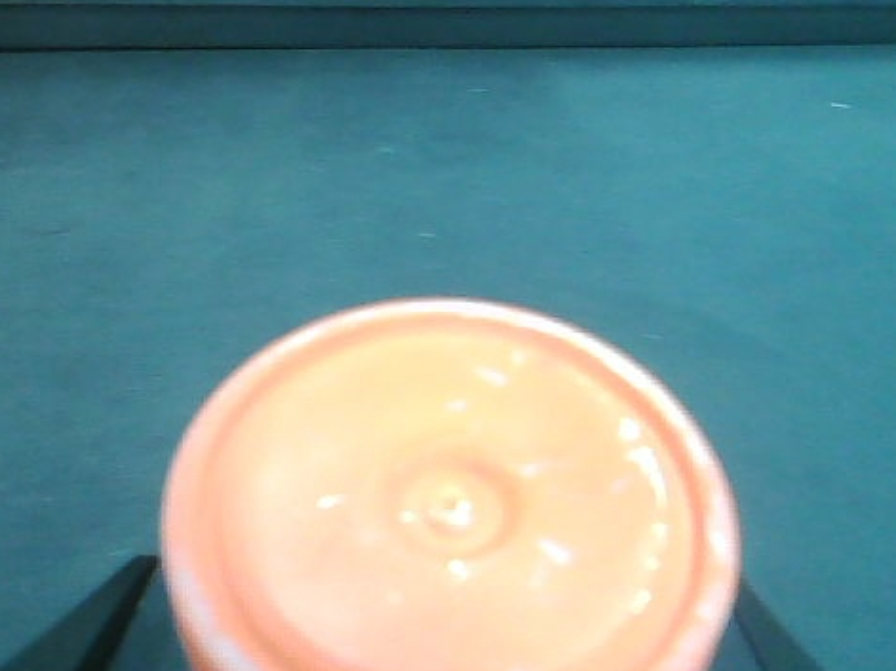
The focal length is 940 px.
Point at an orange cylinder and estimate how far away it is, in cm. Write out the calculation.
Pixel: (449, 531)
Edges: (166, 572), (737, 572)
Size in the image = 737 - 166 = 571 px
Real size ≈ 5.1 cm
Depth = focal length · real size / size in the image = 940 · 5.1 / 571 = 8.4 cm
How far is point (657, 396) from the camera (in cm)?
9.8
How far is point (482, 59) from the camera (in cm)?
84.0
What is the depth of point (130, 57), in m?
0.814
